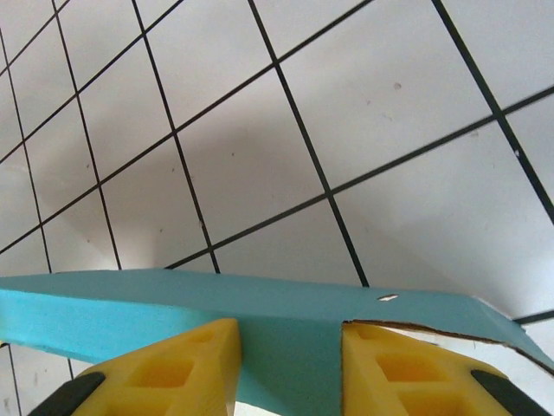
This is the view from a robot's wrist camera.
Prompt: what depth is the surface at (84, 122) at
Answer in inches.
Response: 13.0

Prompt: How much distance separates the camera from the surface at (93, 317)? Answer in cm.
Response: 12.6

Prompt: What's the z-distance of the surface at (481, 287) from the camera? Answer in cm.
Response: 17.7

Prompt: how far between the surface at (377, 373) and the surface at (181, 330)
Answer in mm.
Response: 65

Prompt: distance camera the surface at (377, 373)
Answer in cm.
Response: 6.3

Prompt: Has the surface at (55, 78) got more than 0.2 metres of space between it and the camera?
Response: yes

